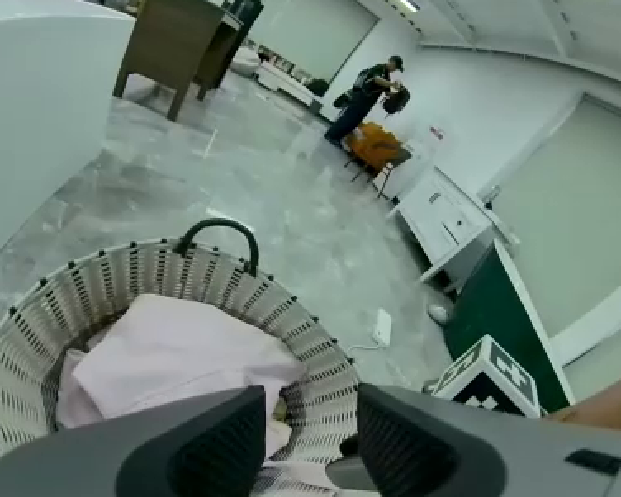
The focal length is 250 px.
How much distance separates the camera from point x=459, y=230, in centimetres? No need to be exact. 196 centimetres
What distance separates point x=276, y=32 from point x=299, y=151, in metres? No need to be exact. 4.06 metres
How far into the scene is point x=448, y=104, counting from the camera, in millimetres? 3295 millimetres
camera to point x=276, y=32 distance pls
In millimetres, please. 4390 millimetres
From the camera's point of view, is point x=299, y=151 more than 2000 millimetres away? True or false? true
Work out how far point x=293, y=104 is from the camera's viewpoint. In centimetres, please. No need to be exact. 479 centimetres
